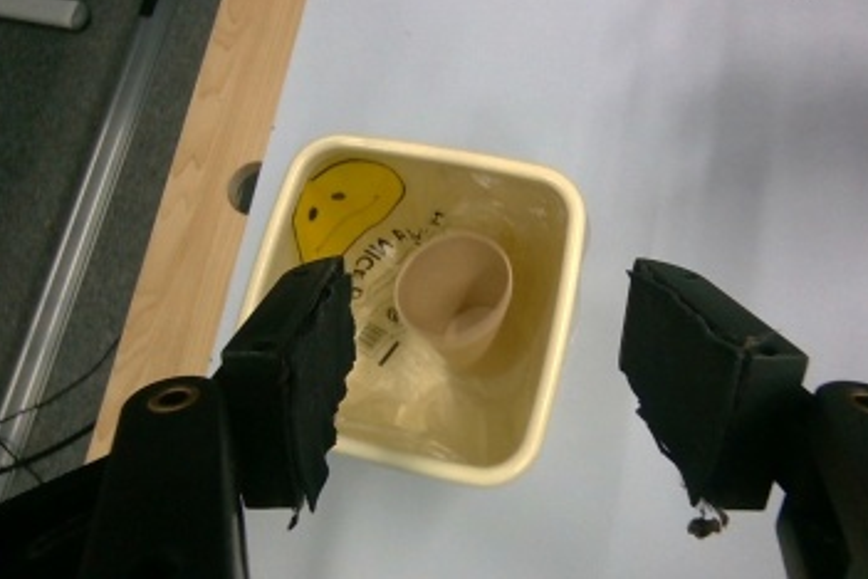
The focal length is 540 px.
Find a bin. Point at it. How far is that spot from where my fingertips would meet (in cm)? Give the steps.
Where the fingertips would meet: pixel (485, 292), depth ≈ 11.2 cm
Bin: pixel (570, 221), depth ≈ 26.0 cm
Forward = object depth − fingertip depth = 26.0 − 11.2 = 14.8 cm
Right of the fingertips ≈ 5.4 cm
Down from the fingertips ≈ -3.2 cm
Total distance = √(forward² + right² + down²) = √(14.8² + 5.4² + (-3.2)²) = 16.1 cm
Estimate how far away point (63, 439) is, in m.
1.120
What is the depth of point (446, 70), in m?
0.455
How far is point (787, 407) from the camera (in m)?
0.073
